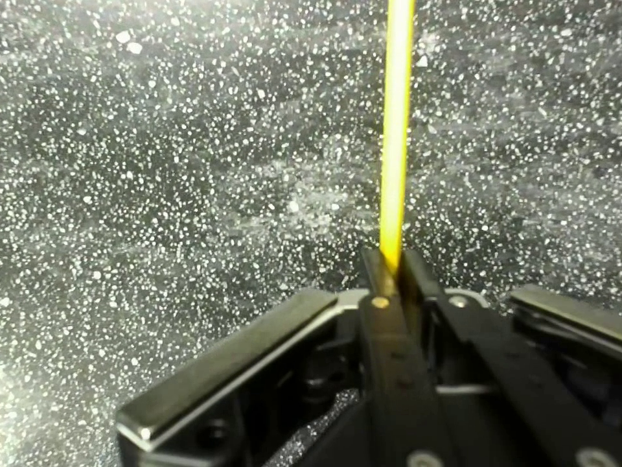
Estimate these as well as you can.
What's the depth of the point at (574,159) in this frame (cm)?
Around 24.5 centimeters.
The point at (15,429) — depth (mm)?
Around 290 millimeters.
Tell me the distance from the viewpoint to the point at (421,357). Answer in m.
Around 0.099 meters.
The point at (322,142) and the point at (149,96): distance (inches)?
Around 3.5 inches.
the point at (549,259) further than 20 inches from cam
No.
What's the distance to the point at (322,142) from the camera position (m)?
Around 0.243 meters.
